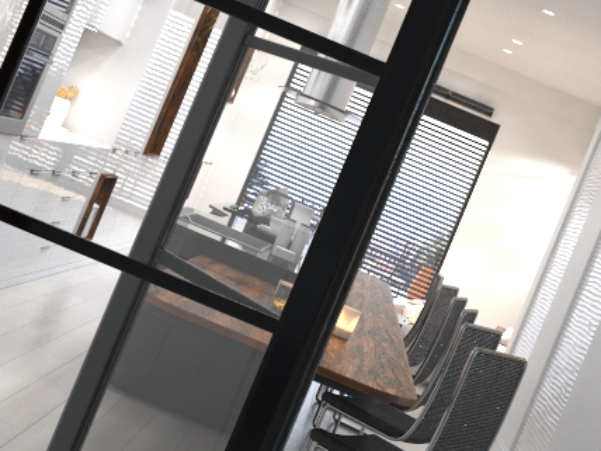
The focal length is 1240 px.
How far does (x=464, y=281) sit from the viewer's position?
1480 cm

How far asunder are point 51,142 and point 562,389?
620 centimetres

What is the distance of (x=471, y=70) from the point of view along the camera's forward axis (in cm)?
1466

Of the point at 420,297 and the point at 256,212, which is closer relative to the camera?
the point at 256,212

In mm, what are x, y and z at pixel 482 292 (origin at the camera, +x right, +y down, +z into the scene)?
(2172, 805, 14797)

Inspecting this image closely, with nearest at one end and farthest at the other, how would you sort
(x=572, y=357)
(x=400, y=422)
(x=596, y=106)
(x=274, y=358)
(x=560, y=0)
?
1. (x=274, y=358)
2. (x=400, y=422)
3. (x=572, y=357)
4. (x=560, y=0)
5. (x=596, y=106)

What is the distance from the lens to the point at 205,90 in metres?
2.31

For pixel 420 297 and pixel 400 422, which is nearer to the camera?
pixel 400 422

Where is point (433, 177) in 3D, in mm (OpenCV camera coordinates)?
(1626, -584, 15160)

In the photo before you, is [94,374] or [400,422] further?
[400,422]

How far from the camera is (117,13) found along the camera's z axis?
2.32 metres

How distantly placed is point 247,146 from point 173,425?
531 millimetres

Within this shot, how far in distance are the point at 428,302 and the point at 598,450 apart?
2.82m

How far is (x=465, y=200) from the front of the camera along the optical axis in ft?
48.9

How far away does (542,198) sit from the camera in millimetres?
14723

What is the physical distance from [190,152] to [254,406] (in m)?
0.48

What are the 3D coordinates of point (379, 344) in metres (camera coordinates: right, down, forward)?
(0.35, 0.52, 5.40)

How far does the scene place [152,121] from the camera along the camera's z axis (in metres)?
2.32

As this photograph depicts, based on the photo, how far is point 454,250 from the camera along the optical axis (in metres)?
14.8

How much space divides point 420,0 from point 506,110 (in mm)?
12670

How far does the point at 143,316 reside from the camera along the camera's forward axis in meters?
2.33

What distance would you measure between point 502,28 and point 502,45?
1053 millimetres

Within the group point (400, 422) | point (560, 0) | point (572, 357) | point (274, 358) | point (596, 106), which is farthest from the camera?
point (596, 106)
